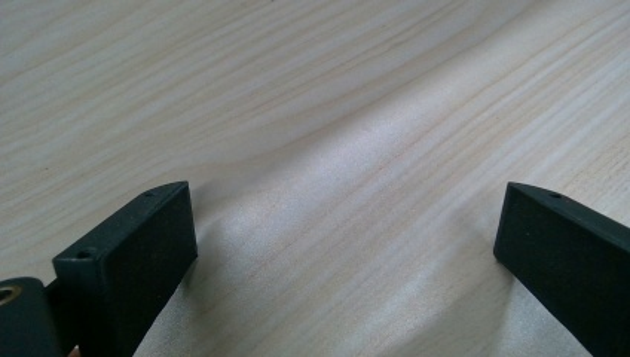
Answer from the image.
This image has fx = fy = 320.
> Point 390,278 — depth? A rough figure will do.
About 12cm from the camera.
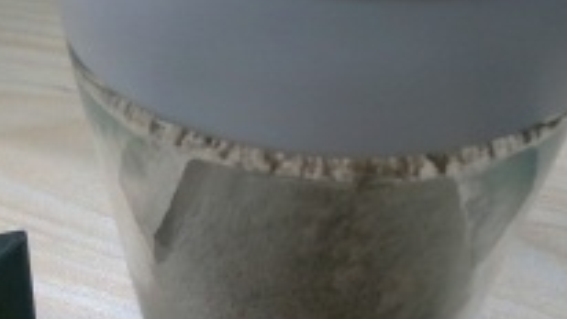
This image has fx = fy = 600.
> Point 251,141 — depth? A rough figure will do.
About 6cm from the camera.
